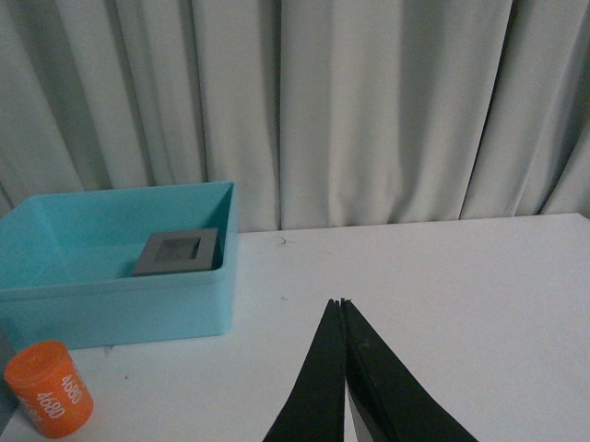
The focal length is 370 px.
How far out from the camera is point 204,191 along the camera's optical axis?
583 millimetres

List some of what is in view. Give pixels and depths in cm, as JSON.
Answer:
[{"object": "cylinder", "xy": [47, 389], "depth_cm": 31.3}]

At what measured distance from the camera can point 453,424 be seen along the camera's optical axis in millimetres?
60

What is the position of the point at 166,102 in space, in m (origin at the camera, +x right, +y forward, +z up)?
(-0.179, 0.507, 0.171)

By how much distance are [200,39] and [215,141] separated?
0.454ft

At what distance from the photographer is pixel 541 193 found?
0.66m

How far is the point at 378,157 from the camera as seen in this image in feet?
1.93

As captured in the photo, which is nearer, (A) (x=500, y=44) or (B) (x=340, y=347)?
(B) (x=340, y=347)

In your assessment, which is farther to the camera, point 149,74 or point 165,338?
point 149,74

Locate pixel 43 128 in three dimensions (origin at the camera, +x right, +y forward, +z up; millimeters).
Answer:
(-365, 527, 141)

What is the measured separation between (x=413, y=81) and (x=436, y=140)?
99 millimetres

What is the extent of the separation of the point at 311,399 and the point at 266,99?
510 millimetres

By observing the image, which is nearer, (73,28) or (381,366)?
(381,366)

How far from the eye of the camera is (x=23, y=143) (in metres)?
0.53

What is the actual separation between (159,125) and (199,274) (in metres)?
0.26

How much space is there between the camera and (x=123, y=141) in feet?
1.77

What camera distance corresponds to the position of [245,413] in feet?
1.19

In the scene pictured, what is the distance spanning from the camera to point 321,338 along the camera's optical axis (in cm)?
8.1
